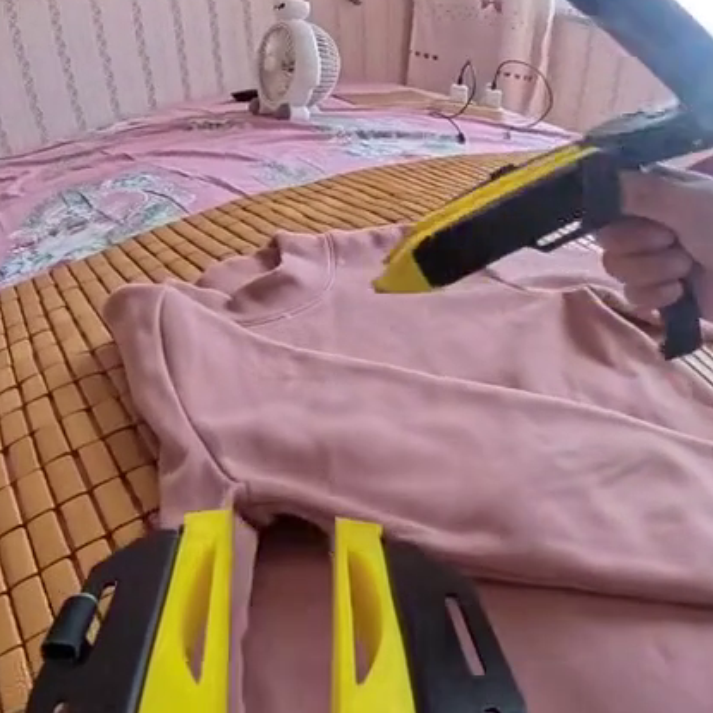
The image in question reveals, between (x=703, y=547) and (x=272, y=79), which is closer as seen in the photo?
(x=703, y=547)

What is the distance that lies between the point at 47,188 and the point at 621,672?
113.9 centimetres

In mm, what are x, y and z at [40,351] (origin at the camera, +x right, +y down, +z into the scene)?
(-284, -21, 387)

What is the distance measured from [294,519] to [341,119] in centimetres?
107.9

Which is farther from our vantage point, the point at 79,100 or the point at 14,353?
the point at 79,100

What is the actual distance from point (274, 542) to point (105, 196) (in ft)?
2.42

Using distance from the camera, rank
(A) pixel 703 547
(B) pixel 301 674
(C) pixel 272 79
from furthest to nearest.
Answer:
(C) pixel 272 79
(A) pixel 703 547
(B) pixel 301 674

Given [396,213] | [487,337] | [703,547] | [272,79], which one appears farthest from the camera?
[272,79]

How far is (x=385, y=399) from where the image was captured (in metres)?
0.32

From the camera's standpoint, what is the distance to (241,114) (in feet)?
3.95

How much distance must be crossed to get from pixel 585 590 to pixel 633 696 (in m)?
0.06

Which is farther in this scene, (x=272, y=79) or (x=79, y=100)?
(x=79, y=100)

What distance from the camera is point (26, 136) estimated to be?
1.29 m

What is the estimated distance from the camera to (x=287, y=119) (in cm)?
109.2

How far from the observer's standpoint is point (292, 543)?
238 millimetres

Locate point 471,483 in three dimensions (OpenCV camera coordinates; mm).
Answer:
(68, 70, 270)

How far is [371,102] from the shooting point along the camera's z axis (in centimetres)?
133.6

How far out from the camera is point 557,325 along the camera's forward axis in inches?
16.09

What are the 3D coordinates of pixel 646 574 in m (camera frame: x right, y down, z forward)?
(0.167, 0.107, 0.226)

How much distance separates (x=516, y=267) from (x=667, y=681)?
0.39m

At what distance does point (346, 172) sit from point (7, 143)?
48.65 inches

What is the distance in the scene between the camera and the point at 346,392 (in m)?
0.33

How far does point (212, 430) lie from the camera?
279 millimetres
